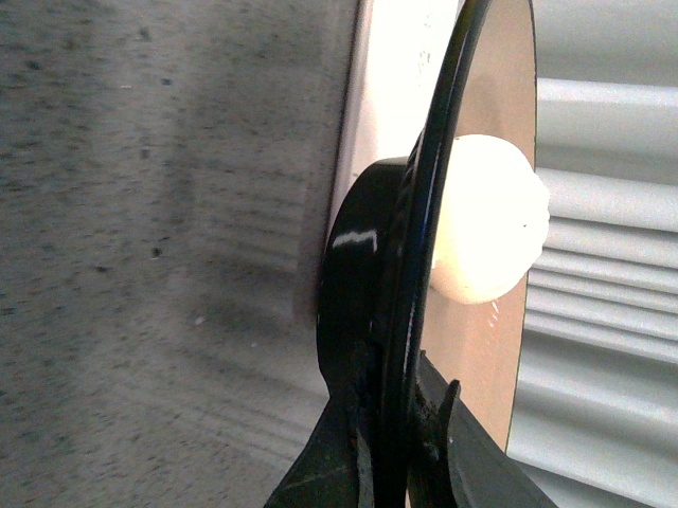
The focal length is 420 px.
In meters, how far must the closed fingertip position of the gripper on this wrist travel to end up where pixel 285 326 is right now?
0.177

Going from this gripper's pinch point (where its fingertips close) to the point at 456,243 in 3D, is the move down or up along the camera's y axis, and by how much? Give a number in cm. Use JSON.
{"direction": "up", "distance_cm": 2.7}

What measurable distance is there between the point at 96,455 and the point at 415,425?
123mm

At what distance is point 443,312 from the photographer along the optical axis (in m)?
0.193

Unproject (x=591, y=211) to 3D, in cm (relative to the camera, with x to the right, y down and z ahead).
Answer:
(29.7, -5.7, 49.4)

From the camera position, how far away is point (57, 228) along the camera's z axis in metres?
0.115

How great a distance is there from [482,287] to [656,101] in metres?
0.488

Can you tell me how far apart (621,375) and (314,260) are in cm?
46.0

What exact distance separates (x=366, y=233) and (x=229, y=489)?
193 mm

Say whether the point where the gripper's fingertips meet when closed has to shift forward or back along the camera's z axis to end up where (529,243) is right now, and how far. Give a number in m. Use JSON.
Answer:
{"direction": "forward", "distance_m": 0.034}

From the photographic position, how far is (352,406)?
73mm

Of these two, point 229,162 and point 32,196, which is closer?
point 32,196

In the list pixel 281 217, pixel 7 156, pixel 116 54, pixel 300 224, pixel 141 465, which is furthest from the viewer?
pixel 300 224

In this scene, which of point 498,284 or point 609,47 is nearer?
point 498,284

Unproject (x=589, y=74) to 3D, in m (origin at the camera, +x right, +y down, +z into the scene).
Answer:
(0.307, -0.227, 0.512)

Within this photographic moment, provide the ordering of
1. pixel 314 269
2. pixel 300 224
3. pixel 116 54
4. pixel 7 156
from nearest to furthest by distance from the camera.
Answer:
pixel 7 156, pixel 116 54, pixel 300 224, pixel 314 269

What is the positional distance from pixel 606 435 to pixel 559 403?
0.070 m

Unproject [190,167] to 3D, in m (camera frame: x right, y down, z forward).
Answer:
(-0.057, -0.035, 0.161)

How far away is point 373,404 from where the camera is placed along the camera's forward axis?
0.254 ft

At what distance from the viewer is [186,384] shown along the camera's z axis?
184 mm

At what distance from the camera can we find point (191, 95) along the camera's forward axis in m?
0.154

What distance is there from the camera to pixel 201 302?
0.184 meters

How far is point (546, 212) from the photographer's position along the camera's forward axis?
0.457ft

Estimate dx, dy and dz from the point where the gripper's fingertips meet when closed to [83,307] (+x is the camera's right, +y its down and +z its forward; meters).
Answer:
(-0.086, -0.008, 0.027)

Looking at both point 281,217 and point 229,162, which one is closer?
point 229,162

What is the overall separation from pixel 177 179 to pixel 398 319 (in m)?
0.115

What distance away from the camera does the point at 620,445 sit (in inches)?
21.28
